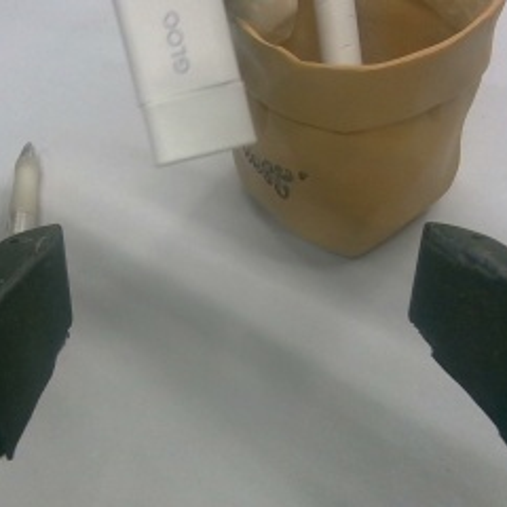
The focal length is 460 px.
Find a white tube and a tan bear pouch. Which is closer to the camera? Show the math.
White tube: pixel (191, 94), depth ≈ 8.4 cm
Tan bear pouch: pixel (347, 165), depth ≈ 13.1 cm
Comparison: 8.4 < 13.1
Answer: white tube
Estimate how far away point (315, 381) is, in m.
0.143
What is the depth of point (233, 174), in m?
0.205
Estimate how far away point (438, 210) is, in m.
0.172
